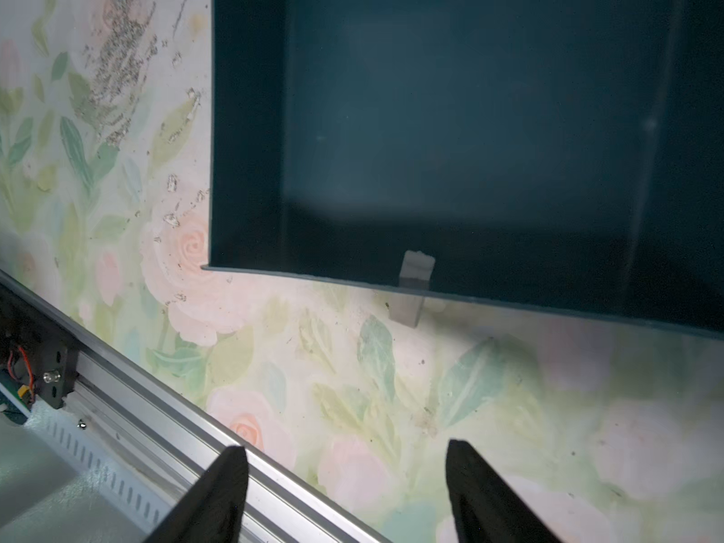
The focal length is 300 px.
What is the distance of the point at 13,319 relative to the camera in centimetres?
26.5

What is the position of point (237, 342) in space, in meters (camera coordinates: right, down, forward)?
(-0.089, 0.048, 0.209)

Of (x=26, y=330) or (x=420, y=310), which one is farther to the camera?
(x=26, y=330)

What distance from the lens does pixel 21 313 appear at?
0.876 feet

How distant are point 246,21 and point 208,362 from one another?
199 mm

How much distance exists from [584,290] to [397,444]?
4.86 inches

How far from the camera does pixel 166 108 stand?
0.211m

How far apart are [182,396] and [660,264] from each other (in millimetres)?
297

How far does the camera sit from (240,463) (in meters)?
0.085

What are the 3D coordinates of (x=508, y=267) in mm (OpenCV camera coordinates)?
(71, -1, 157)

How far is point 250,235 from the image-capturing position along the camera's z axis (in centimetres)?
16.0

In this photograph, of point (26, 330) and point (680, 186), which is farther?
point (26, 330)

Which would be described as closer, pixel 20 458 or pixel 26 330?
pixel 26 330

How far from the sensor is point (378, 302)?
0.178 meters

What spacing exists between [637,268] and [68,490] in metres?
0.491

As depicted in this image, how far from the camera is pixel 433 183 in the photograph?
16.3 centimetres

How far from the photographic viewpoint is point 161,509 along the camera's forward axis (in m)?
0.245

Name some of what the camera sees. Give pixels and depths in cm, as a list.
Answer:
- drawer (464, 140): 15.7 cm
